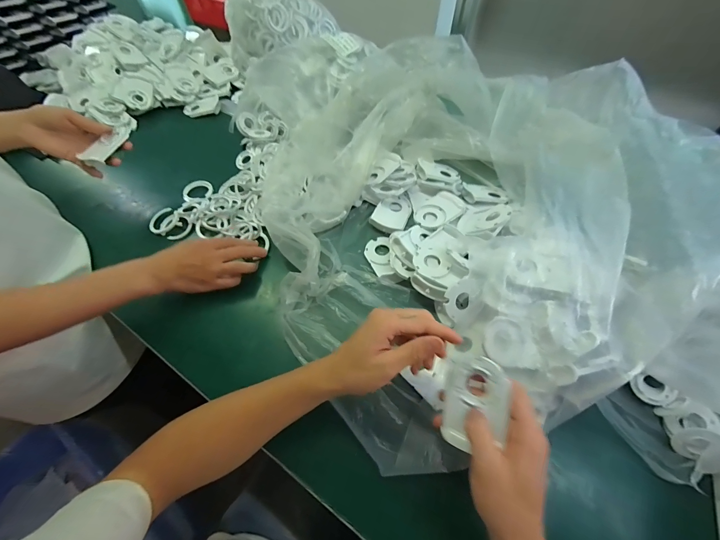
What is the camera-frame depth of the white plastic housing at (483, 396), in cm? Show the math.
Edge pixels: (470, 357), (470, 453)
Real size across the line of sight ≈ 8.8 cm
Apparent size = 453 - 357 = 96 px
Focal length ≈ 310 px
Depth = focal length × real size / apparent size = 310 × 8.8 / 96 = 28.4 cm
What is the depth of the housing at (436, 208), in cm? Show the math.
Edge pixels: (419, 224), (459, 198)
Real size across the line of sight ≈ 8.1 cm
Apparent size = √((459 - 419)² + (224 - 198)²) = 48 px
Depth = focal length × real size / apparent size = 310 × 8.1 / 48 = 52.3 cm
